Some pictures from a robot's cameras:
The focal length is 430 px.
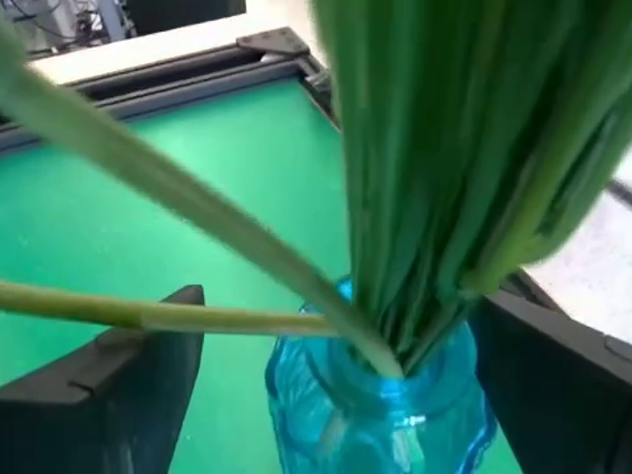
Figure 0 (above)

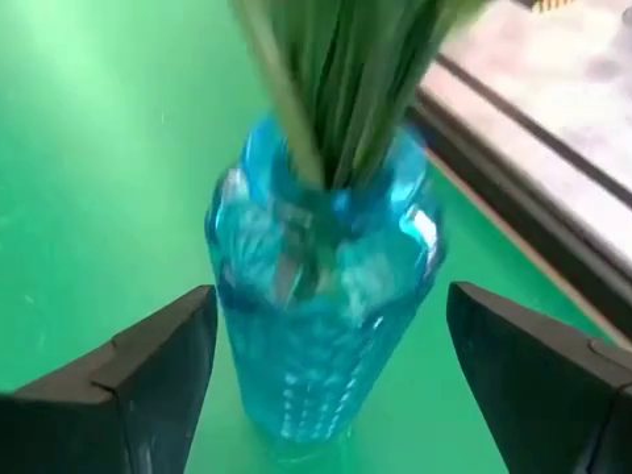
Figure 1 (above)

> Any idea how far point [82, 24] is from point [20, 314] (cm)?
They're about 27.0 cm apart.
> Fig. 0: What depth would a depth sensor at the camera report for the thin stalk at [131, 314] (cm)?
Maybe 7.8 cm.
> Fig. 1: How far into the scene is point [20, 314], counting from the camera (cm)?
19.2 cm, roughly.
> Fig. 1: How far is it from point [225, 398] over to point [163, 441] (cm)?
About 11.1 cm, straight-line.
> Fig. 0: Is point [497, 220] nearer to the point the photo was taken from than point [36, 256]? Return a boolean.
True
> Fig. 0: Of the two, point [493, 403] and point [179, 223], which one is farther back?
That's point [179, 223].
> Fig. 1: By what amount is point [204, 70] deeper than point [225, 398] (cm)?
About 13.9 cm.
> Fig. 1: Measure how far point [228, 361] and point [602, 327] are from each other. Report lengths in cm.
roughly 17.5 cm
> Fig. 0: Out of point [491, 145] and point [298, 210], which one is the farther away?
That would be point [298, 210].
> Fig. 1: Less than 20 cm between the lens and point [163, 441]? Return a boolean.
True
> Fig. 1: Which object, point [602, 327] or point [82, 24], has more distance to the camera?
It's point [82, 24].
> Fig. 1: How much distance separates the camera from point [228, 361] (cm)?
Roughly 18.6 cm.
